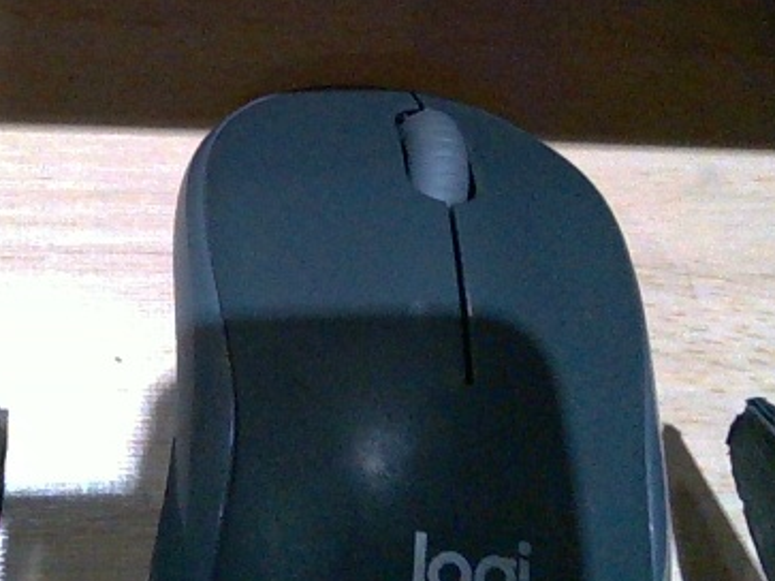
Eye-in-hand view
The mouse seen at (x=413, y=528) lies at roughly 8.1 centimetres from the camera.
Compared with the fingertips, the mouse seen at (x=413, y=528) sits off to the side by 0.4 centimetres to the right.
